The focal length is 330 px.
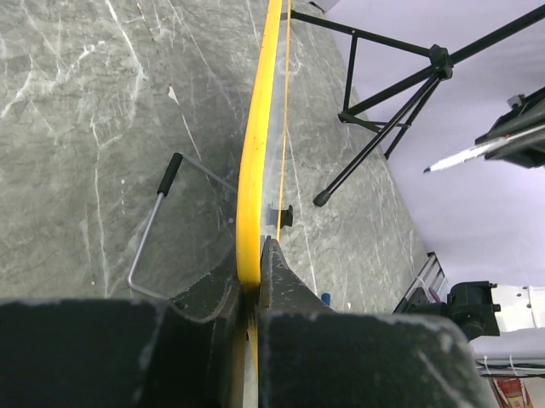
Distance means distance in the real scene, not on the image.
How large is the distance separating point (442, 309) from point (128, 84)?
2.006 ft

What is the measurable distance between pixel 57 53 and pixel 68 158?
0.105m

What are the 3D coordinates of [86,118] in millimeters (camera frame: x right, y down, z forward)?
(-168, -80, 300)

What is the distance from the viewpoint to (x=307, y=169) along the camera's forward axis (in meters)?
0.551

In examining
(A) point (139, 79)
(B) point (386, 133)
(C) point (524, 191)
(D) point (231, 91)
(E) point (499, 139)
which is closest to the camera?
(E) point (499, 139)

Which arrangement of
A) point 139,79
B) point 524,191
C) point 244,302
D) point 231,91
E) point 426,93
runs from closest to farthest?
point 244,302, point 139,79, point 231,91, point 426,93, point 524,191

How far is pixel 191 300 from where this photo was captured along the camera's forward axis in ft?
0.262

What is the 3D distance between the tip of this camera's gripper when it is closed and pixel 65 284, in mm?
180

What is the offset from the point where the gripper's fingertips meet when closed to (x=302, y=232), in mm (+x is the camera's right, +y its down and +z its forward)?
(51, 20, 334)

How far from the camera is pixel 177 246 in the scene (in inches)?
12.79

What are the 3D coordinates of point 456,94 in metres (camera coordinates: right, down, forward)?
(0.425, -0.257, 0.760)

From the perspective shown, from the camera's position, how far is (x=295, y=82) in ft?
2.044

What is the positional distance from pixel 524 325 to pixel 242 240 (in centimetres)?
59.5

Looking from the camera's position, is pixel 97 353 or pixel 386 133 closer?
pixel 97 353

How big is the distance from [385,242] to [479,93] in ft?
1.321

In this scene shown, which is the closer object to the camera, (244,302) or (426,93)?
(244,302)

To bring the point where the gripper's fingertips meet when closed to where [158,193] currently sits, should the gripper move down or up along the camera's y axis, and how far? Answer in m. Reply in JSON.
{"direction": "up", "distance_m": 0.030}

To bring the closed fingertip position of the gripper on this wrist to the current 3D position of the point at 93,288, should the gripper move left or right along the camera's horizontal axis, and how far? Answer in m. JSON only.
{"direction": "left", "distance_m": 0.133}

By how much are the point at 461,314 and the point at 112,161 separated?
0.569 metres

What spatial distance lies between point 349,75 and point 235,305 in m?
0.686

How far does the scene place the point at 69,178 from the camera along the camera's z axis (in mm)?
272

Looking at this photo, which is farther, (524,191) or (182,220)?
(524,191)

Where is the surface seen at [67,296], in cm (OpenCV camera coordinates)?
(-15.0, 6.7, 24.4)

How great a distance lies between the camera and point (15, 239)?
232 millimetres

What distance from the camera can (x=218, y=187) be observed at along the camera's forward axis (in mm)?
391

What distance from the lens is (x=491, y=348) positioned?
82.0 centimetres

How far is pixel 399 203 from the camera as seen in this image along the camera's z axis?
2.686 ft
